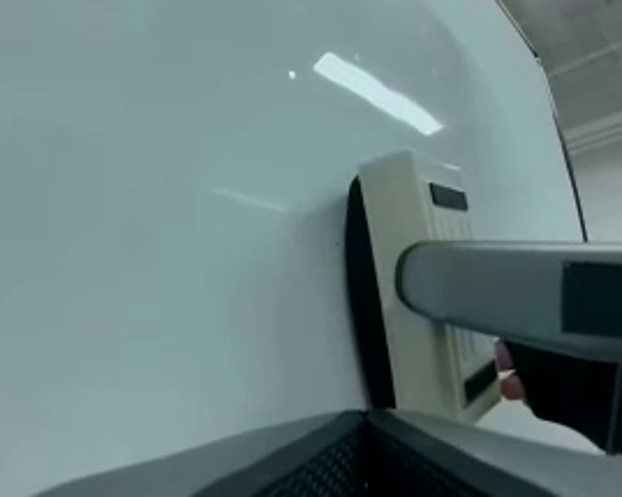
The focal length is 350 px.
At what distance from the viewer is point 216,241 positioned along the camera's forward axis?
0.117 metres

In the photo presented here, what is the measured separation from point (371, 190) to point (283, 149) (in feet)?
0.131

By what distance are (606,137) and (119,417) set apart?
13.695 feet

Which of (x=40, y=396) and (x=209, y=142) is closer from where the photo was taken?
(x=40, y=396)

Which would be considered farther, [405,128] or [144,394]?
[405,128]

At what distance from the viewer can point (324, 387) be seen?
0.135 metres

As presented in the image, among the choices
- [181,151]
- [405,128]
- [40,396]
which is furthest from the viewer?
[405,128]

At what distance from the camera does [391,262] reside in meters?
0.131

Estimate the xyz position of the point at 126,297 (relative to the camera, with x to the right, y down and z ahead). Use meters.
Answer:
(-0.053, 0.014, 0.096)

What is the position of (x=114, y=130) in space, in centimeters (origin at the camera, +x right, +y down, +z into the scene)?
(-6.1, -3.6, 9.9)

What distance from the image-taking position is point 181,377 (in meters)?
0.102

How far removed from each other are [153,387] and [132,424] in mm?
12

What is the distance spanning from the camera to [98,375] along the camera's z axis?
0.088m

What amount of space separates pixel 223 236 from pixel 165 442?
0.221ft

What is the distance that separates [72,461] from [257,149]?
0.118 meters

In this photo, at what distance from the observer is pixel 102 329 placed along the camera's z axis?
0.296 ft

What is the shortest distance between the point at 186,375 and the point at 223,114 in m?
0.091

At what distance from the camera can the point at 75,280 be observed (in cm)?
8.7

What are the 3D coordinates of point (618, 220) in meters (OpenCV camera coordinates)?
(3.020, -0.238, 2.683)

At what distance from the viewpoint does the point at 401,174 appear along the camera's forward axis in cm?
13.0

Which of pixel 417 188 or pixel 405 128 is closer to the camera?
pixel 417 188

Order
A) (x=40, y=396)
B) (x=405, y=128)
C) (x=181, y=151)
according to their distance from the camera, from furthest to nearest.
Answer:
1. (x=405, y=128)
2. (x=181, y=151)
3. (x=40, y=396)

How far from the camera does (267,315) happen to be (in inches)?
4.89
